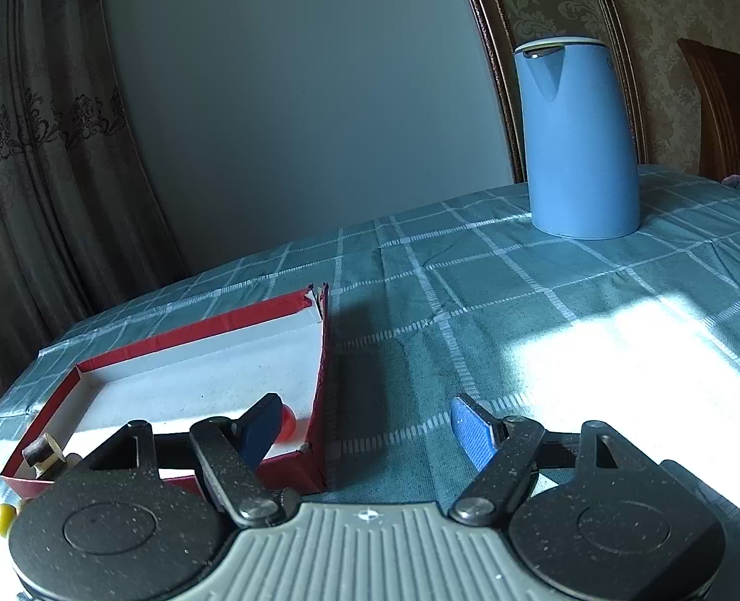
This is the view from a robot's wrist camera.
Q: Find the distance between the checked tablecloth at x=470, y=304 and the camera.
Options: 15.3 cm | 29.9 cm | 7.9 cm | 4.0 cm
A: 29.9 cm
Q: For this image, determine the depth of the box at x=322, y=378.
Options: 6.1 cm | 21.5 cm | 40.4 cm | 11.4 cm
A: 21.5 cm
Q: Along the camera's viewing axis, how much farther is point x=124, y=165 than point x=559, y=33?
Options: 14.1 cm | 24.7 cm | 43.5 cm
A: 43.5 cm
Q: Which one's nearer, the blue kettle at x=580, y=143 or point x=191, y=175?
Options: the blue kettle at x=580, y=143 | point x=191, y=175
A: the blue kettle at x=580, y=143
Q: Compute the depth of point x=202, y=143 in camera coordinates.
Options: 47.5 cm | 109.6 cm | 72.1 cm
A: 109.6 cm
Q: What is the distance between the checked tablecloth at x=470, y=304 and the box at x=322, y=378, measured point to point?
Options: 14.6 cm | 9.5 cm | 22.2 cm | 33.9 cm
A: 14.6 cm
